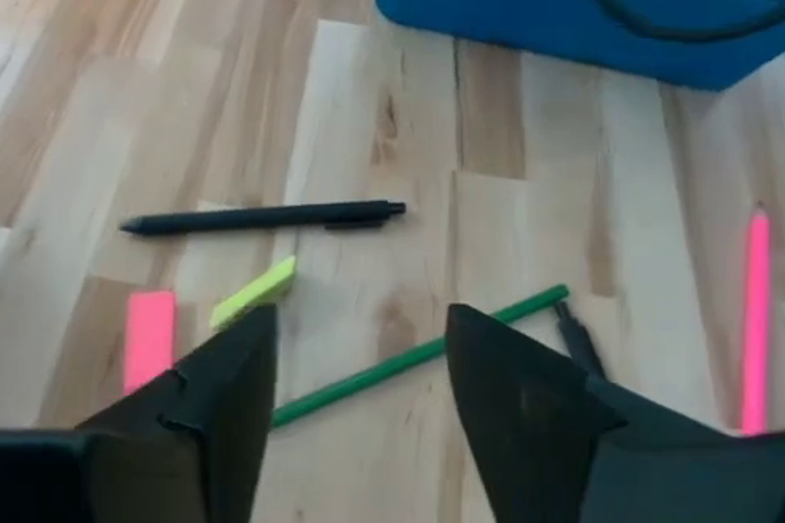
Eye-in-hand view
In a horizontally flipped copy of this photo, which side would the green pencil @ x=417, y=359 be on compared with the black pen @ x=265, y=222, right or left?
left
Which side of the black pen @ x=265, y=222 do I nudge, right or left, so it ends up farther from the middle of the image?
right
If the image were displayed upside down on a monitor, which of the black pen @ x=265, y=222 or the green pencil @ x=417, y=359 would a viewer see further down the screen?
the black pen
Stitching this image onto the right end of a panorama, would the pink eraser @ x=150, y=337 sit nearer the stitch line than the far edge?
yes
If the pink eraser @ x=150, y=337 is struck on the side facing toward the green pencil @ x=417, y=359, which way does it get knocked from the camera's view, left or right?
left
